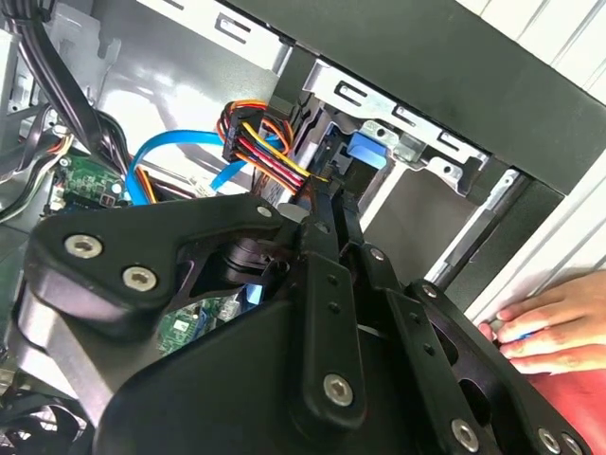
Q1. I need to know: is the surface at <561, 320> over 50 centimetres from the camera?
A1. No

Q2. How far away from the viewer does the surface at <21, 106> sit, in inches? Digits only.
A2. 10.8

